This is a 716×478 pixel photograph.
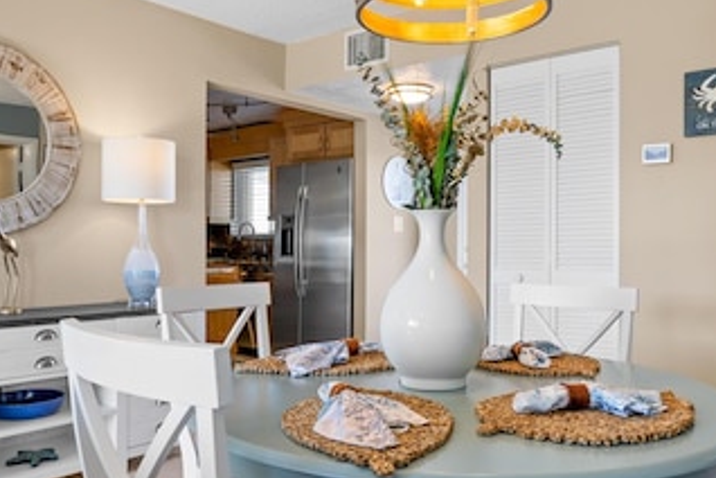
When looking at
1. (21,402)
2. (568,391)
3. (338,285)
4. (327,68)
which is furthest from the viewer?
(338,285)

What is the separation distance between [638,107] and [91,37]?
2.73 meters

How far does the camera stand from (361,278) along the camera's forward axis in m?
5.67

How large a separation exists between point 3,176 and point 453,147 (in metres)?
2.50

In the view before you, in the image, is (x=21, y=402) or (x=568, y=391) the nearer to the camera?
(x=568, y=391)

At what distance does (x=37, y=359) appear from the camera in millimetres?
2885

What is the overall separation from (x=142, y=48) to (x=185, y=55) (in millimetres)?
289

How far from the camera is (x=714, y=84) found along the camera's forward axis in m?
2.98

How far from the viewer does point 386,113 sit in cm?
164

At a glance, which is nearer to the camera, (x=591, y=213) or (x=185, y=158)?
(x=591, y=213)

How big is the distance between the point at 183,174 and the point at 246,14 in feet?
3.30

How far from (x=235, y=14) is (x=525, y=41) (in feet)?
5.51

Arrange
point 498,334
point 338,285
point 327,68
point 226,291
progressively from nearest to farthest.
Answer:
point 226,291
point 498,334
point 327,68
point 338,285

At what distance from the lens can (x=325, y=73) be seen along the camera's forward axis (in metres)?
4.43

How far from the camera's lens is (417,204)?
1.57 m

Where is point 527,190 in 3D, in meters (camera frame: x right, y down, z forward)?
(0.88, -0.25, 3.56)

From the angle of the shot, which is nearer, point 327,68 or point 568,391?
point 568,391

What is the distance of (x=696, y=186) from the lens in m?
3.04

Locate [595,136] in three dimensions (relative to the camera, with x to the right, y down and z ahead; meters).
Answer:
(1.15, -0.50, 3.34)

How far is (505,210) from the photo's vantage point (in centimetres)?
364

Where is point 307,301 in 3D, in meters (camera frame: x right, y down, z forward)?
(-0.45, 0.55, 6.01)

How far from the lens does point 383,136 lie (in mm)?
5578

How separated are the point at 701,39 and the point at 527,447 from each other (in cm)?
255
